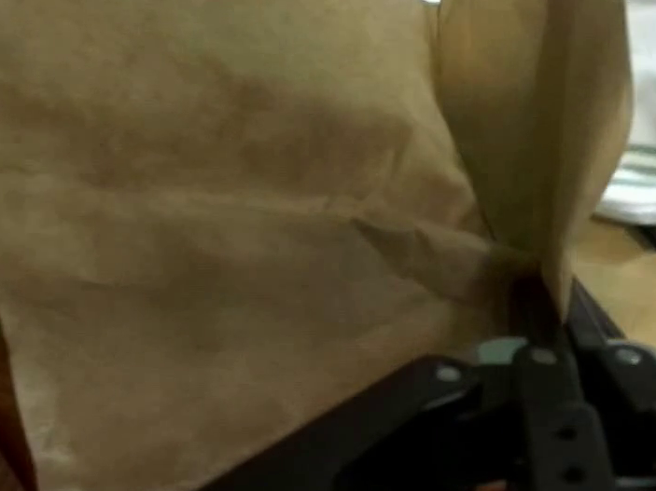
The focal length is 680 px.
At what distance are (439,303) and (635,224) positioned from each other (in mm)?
273

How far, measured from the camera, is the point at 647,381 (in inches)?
4.44

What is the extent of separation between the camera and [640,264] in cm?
39.6

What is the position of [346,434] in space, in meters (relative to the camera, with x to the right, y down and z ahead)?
(0.003, 0.029, 0.103)

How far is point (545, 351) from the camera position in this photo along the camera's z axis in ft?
0.41

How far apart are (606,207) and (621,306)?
0.08 metres

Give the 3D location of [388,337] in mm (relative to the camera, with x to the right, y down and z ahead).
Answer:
(15, 22, 162)

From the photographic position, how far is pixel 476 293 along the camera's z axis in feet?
0.52

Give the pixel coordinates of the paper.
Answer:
(217,189)

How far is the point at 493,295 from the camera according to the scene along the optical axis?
0.522 ft

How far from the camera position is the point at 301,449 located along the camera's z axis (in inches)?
3.97

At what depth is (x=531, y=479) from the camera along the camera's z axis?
0.09 metres

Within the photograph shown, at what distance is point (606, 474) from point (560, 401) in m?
0.02

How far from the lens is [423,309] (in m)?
0.16
